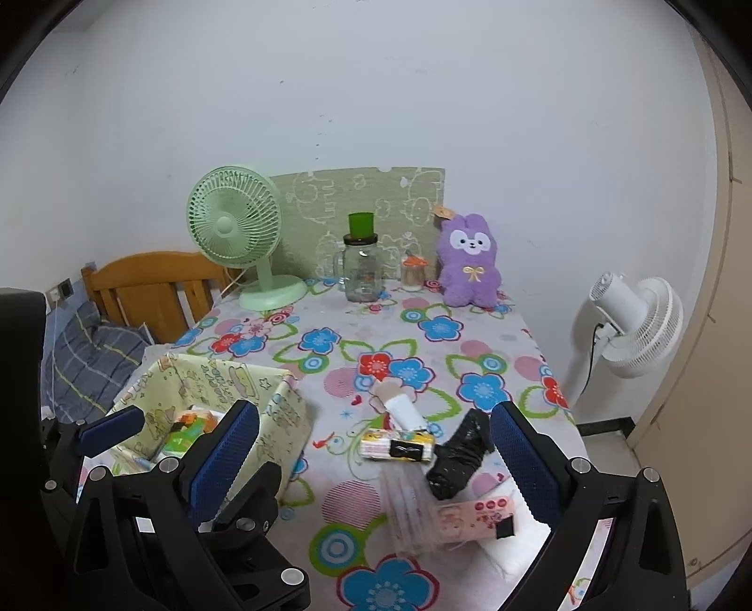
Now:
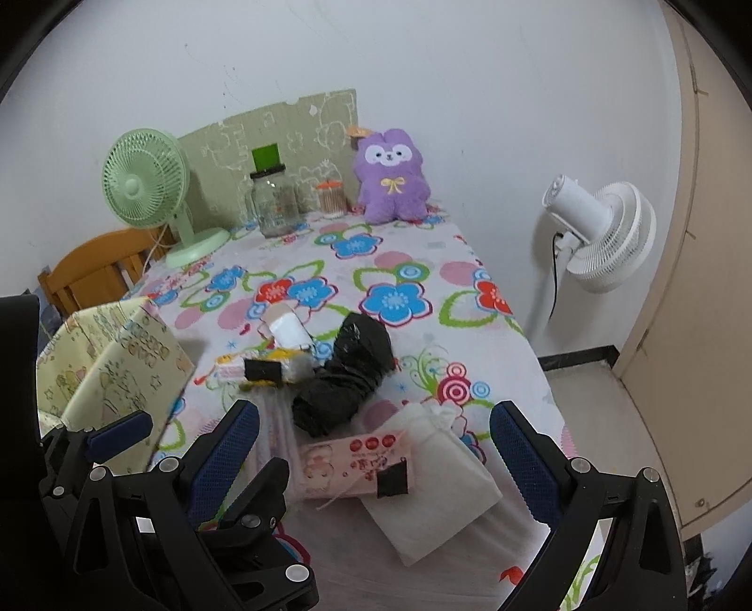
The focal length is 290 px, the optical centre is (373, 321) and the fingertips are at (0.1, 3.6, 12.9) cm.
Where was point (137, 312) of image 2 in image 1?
[282, 386]
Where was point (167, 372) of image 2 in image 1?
[297, 438]
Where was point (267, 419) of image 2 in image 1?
[408, 487]
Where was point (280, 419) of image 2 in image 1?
[417, 486]
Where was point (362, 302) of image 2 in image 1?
[458, 389]
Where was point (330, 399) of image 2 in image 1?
[458, 474]
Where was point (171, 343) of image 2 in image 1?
[302, 412]
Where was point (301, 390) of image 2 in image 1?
[434, 466]
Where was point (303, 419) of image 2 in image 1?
[437, 487]
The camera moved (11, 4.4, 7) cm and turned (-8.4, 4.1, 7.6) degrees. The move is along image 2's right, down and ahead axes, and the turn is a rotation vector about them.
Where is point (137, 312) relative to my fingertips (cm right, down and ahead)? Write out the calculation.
In image 1: (282, 386)
Lens distortion: too large to triangulate
Estimated depth ≈ 19.4 cm
Right of the camera ≈ -20.9 cm
Down from the camera ≈ -0.9 cm
From the fingertips = (right, down, depth) - fingertips = (-20.9, -0.9, 19.4) - (0.1, 3.6, 12.9) = (-21.0, -4.5, 6.5) cm
Between the fingers? no
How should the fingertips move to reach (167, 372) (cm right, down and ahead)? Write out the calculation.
In image 1: (297, 438)
Lens distortion: too large to triangulate
Estimated depth ≈ 22.4 cm
Right of the camera ≈ -19.9 cm
Down from the camera ≈ 4.9 cm
From the fingertips = (right, down, depth) - fingertips = (-19.9, 4.9, 22.4) - (0.1, 3.6, 12.9) = (-20.0, 1.3, 9.5) cm
Between the fingers? no
